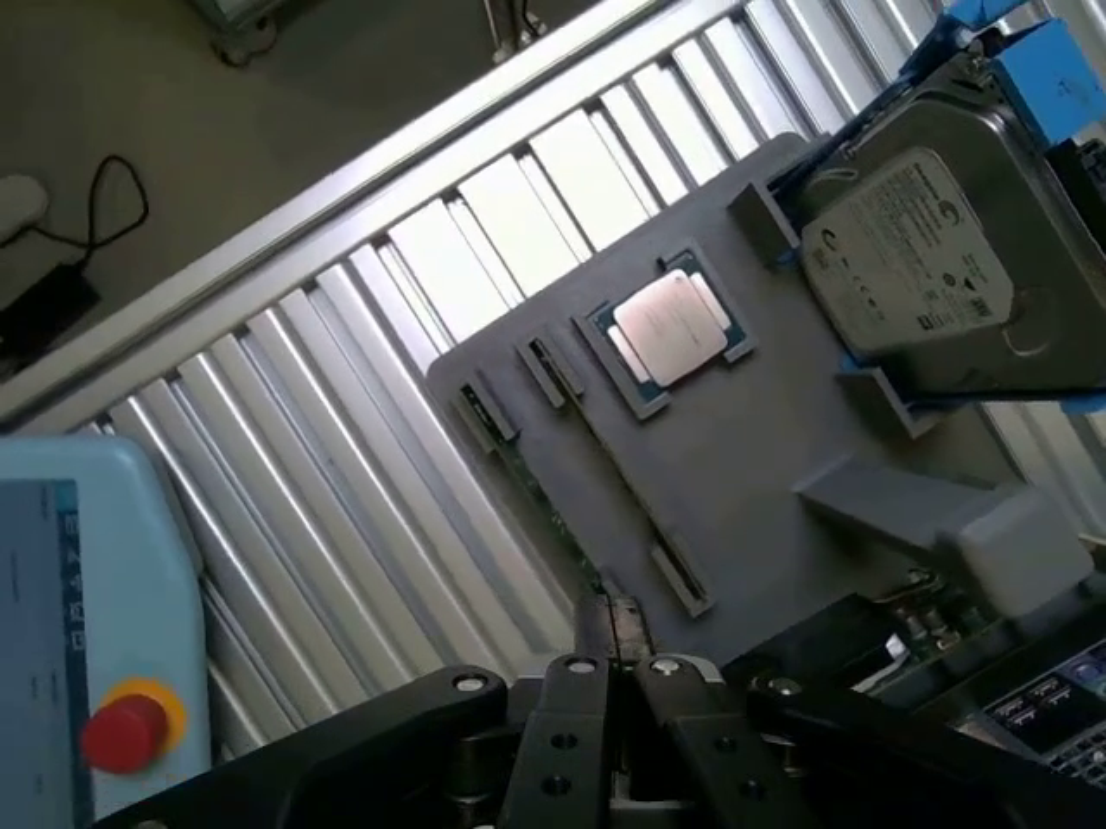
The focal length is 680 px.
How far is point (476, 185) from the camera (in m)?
0.324
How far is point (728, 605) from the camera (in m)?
0.320
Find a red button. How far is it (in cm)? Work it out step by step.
Position in the image: (125, 733)
Edges: (124, 696), (124, 772)
Apparent size = 772 - 696 = 76 px
Real size ≈ 3.0 cm
Depth = focal length × real size / apparent size = 680 × 3.0 / 76 = 26.8 cm
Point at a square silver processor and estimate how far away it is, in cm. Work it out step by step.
Position in the image: (669, 327)
Edges: (624, 358), (716, 298)
Apparent size = √((716 - 624)² + (358 - 298)²) = 110 px
Real size ≈ 4.9 cm
Depth = focal length × real size / apparent size = 680 × 4.9 / 110 = 30.3 cm
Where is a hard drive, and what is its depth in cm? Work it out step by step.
Position in the image: (954, 263)
Edges: (877, 116), (1074, 391)
Apparent size = √((1074 - 877)² + (391 - 116)²) = 338 px
Real size ≈ 10.1 cm
Depth = focal length × real size / apparent size = 680 × 10.1 / 338 = 20.3 cm
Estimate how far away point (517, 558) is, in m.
0.329
